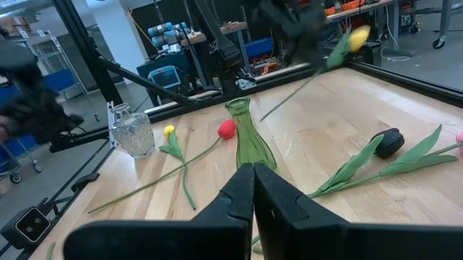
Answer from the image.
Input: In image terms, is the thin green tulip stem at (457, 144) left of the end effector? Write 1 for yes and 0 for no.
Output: 0
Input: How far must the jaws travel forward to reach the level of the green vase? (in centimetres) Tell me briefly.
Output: 21.5 cm more.
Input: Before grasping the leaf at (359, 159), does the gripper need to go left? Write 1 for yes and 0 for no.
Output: 0
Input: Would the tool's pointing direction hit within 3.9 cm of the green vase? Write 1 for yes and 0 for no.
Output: 0
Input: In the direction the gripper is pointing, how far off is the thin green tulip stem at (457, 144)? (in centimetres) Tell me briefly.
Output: 18.4 cm in the pointing direction.
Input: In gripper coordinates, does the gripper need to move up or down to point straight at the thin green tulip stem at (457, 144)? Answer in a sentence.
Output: Shift down.
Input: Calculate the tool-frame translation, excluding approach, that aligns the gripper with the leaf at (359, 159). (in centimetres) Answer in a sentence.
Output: Move 15.3 cm right and 8.5 cm down.
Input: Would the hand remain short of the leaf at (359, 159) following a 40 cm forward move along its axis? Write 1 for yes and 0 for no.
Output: 0
